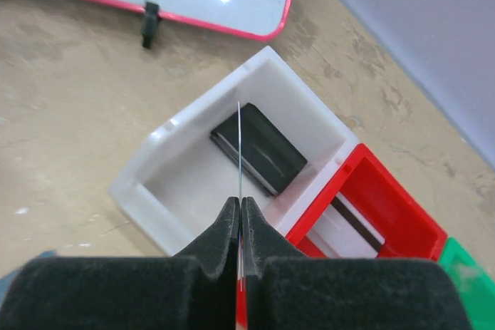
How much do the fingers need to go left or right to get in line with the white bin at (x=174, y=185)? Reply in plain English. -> Estimate: 6.3 cm to the left.
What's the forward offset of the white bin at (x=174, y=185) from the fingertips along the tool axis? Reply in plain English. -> Estimated 8.8 cm.
